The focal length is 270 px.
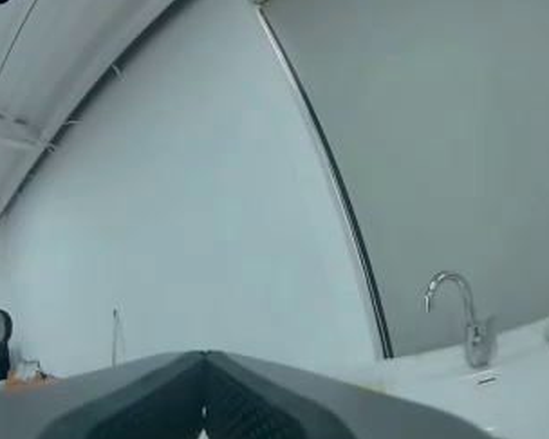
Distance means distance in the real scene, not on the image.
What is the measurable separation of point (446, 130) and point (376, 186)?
0.318m

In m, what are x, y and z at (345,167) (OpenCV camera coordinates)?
(0.273, -0.196, 1.042)

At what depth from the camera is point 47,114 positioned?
171.5 cm

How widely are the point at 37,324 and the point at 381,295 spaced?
2728 mm

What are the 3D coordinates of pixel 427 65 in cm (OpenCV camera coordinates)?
(59.5, -56.5, 93.2)

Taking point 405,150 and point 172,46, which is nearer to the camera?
point 405,150

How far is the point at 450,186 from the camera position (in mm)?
885

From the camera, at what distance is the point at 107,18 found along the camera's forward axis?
1262 millimetres

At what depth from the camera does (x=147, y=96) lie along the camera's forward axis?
1.341 meters

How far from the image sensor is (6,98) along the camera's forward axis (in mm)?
1369

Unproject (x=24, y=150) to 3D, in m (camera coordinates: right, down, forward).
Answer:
(-2.312, -0.680, 1.848)

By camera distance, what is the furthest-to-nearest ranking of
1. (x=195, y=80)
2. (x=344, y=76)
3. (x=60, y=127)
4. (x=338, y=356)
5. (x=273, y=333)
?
(x=60, y=127) → (x=195, y=80) → (x=344, y=76) → (x=273, y=333) → (x=338, y=356)

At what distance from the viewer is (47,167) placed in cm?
191.1

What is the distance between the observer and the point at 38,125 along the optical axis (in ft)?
5.772

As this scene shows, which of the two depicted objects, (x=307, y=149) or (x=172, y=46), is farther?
(x=172, y=46)

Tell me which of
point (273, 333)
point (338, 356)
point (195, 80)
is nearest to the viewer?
point (338, 356)

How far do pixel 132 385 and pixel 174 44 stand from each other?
5.486 ft

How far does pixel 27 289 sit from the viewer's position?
6.363 ft

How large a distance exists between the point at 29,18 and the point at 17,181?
1.901 m

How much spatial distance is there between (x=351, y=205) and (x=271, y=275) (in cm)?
39.1

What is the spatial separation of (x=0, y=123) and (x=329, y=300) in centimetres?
271.9

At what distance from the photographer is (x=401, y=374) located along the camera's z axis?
67.7 centimetres
